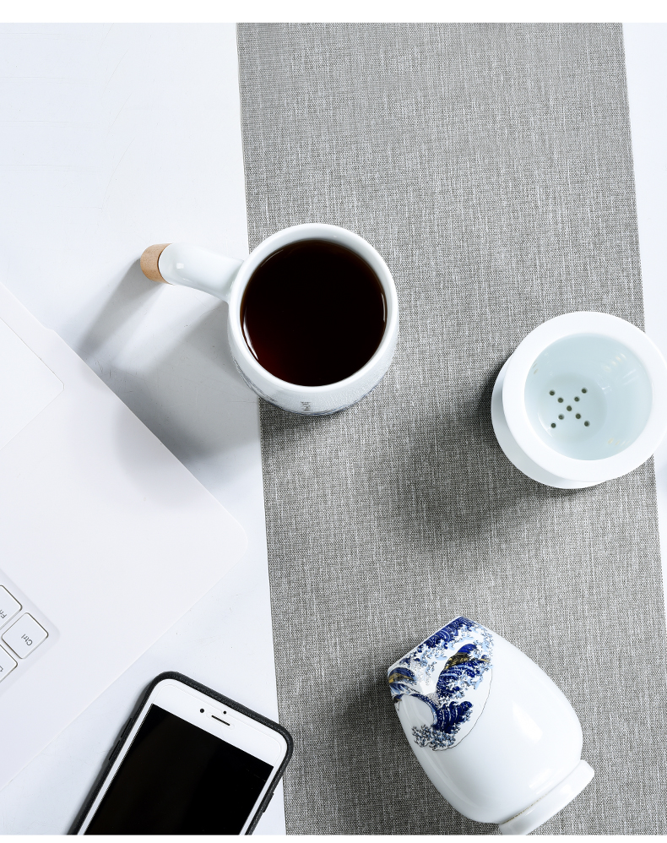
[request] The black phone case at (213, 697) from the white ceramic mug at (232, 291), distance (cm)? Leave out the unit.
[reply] 20.2
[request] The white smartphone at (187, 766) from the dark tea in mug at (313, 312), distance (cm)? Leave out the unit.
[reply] 23.2
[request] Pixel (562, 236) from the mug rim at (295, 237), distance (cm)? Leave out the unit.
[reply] 15.2
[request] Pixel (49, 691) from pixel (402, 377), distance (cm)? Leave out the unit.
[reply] 22.2
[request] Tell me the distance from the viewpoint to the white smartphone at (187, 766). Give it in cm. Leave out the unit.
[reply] 39.6
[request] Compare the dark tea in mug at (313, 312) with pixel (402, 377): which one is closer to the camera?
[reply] dark tea in mug at (313, 312)
